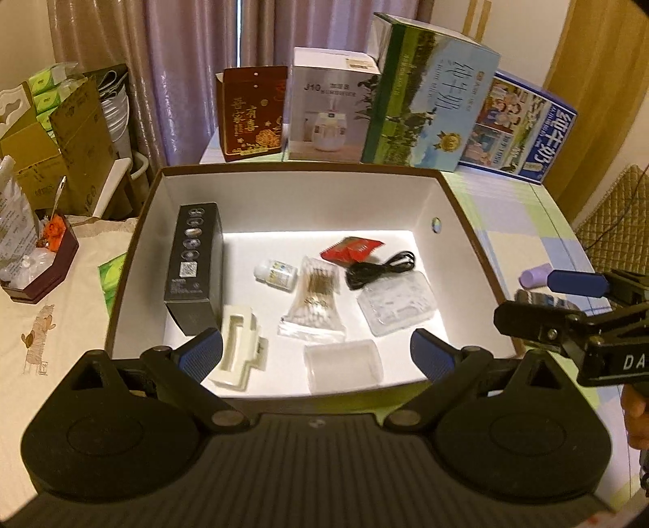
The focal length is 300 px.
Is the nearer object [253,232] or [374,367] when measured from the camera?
[374,367]

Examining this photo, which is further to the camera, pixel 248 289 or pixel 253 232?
pixel 253 232

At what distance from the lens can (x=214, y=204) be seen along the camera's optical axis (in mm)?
323

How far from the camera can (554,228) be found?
0.504m

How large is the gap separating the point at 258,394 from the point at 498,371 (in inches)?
10.06

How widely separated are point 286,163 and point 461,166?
1.455 ft

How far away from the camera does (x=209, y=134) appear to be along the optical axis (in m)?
1.420

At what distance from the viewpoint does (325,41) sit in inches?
42.12

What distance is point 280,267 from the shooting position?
34.5 centimetres

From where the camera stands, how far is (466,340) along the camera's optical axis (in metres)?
0.296

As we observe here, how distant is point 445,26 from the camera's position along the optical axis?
848 millimetres

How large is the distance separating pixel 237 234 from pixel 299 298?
13.4 centimetres

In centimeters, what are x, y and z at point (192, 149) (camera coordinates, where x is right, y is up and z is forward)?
(-67.0, 57.8, 145.0)

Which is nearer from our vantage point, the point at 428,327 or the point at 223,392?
the point at 223,392

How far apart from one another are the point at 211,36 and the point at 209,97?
12.75 inches

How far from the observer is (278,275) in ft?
1.126

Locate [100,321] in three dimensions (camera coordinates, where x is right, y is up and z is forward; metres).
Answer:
(-0.503, -0.148, 0.558)

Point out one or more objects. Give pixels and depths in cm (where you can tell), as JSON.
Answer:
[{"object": "clear cup", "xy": [342, 365]}, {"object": "clear case", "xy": [396, 304]}, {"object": "purple tube", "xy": [535, 276], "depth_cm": 37.8}, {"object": "red box", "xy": [252, 117], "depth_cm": 45.1}, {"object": "open white-lined box", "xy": [466, 227], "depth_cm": 30.0}, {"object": "small white bottle", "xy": [273, 274], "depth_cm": 34.4}]
